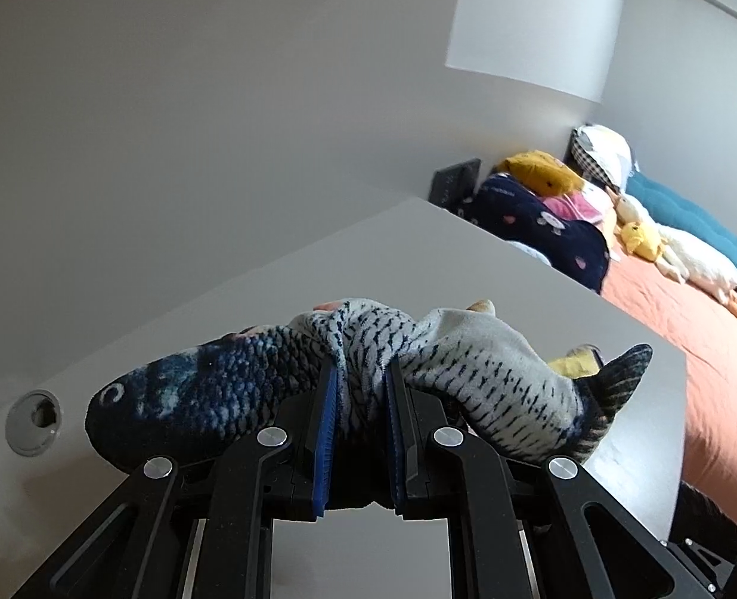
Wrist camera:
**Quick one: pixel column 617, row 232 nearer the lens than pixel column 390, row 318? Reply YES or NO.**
NO.

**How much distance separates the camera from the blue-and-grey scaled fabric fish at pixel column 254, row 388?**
Approximately 4.3 inches.

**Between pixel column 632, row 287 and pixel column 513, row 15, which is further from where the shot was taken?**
Pixel column 632, row 287.

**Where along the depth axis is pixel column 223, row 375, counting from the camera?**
Approximately 4.3 inches.

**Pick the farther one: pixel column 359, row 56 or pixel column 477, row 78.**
Pixel column 477, row 78.

